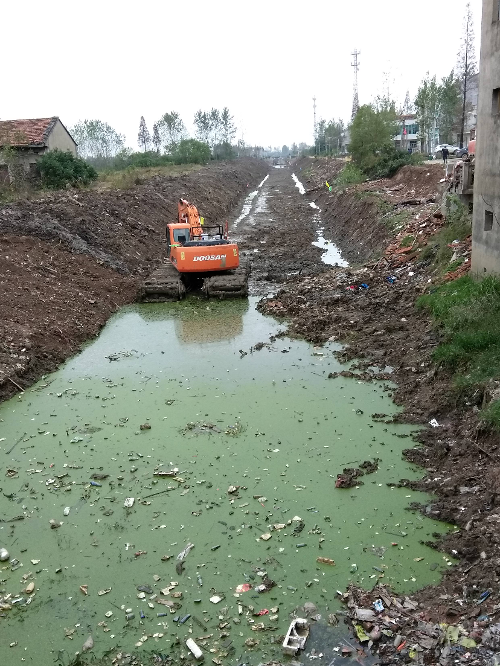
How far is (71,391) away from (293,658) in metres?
7.05

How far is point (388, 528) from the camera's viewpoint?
6.35m

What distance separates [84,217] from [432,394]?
49.7 ft

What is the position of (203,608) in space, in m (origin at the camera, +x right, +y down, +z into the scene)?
(-0.45, 2.64, 5.35)

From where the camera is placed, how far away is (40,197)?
2377 centimetres

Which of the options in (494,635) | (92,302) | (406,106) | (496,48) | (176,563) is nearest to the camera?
(494,635)

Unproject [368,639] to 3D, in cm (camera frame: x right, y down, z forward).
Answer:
(103, 266, 483)

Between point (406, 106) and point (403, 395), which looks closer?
point (403, 395)

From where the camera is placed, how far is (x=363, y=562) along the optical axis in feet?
19.1

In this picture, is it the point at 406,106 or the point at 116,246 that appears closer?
the point at 116,246

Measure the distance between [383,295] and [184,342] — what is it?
5.36 metres

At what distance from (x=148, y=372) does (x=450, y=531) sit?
267 inches

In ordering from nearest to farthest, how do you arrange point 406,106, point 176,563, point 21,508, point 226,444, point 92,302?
point 176,563, point 21,508, point 226,444, point 92,302, point 406,106

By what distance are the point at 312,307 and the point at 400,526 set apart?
8.85m

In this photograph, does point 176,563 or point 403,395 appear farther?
point 403,395

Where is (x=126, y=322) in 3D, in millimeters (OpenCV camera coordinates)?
(-3302, -289, 15137)

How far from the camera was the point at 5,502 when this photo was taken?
7.20 m

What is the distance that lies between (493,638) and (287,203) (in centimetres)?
3622

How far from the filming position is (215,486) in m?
7.28

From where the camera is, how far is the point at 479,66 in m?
12.0

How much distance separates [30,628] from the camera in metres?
5.23

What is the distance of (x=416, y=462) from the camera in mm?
7635

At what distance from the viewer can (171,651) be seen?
4873 mm
